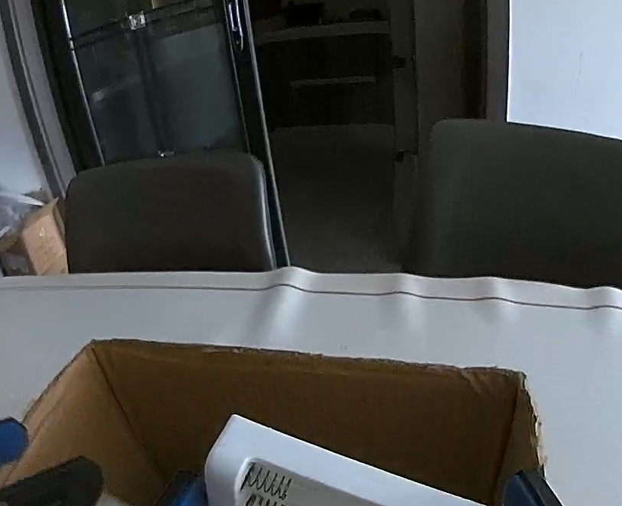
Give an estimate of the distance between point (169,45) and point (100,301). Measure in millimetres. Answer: 1103
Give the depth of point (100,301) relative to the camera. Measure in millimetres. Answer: 564
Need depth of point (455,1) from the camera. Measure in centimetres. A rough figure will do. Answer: 121
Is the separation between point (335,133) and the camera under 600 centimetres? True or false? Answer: True.
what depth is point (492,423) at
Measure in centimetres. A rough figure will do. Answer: 19
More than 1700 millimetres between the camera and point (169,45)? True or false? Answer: False.
